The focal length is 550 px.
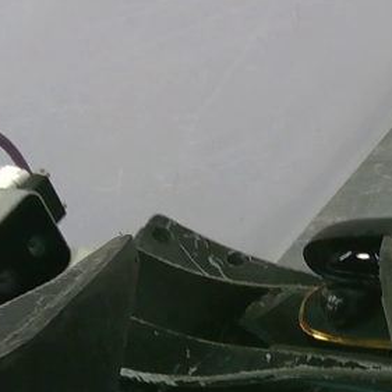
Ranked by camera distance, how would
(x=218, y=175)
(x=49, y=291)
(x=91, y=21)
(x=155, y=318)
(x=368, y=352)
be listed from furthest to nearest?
1. (x=218, y=175)
2. (x=91, y=21)
3. (x=155, y=318)
4. (x=368, y=352)
5. (x=49, y=291)

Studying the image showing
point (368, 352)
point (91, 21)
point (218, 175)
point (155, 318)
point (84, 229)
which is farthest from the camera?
point (218, 175)

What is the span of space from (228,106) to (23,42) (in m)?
0.26

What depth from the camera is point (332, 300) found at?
0.17 metres

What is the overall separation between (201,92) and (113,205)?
18.2cm

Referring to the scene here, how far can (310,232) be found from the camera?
73.0 centimetres

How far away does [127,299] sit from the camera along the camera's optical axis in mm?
144

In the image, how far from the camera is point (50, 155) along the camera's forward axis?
2.104 ft

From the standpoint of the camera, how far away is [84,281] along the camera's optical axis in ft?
0.38

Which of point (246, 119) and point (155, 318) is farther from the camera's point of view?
point (246, 119)

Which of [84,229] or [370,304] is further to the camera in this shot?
[84,229]

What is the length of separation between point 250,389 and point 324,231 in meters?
0.06

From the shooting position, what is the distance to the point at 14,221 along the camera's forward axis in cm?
20.6

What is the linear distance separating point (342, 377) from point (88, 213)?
0.54m

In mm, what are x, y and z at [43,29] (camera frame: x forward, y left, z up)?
(612, 165, 182)

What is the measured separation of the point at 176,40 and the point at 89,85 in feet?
0.40

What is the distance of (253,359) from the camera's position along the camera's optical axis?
0.18 metres

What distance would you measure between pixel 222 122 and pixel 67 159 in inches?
8.12

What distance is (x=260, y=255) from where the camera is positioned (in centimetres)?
79.2

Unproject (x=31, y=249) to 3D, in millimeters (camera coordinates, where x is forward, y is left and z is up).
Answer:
(213, 61, -20)

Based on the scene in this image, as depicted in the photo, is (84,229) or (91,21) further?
(84,229)

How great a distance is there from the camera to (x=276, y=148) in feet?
2.54

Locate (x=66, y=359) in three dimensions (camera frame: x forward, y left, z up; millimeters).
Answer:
(101, 23, -29)
